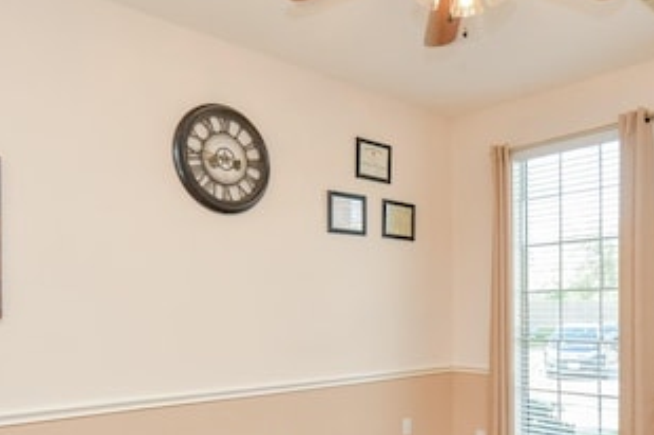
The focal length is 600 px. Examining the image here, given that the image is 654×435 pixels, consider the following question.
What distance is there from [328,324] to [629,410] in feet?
6.33

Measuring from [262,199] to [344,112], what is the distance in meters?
0.92

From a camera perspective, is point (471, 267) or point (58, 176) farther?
point (471, 267)

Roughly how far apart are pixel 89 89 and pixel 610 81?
10.1 ft

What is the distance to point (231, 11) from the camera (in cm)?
319

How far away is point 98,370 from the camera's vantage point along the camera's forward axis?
285 centimetres

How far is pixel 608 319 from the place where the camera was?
12.1 ft

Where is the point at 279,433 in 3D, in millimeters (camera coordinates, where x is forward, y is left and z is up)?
(3430, 278, -1291)

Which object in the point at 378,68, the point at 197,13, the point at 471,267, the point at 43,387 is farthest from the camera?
the point at 471,267

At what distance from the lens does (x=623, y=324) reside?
138 inches

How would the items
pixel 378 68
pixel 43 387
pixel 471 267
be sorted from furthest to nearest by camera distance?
pixel 471 267, pixel 378 68, pixel 43 387

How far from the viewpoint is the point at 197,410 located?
3.12m

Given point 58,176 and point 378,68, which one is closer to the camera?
point 58,176

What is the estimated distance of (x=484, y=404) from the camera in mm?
4287

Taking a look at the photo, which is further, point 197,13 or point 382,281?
point 382,281

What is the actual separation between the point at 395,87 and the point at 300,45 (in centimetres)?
87

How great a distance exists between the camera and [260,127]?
3.62 m

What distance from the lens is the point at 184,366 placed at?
3.13 m

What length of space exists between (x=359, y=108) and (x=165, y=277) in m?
1.81

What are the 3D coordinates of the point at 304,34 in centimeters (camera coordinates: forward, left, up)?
(341, 11, 97)

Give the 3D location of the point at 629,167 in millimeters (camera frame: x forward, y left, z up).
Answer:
(3603, -1860, 293)

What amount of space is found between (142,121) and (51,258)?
0.82 metres

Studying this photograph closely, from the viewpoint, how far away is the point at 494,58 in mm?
3645
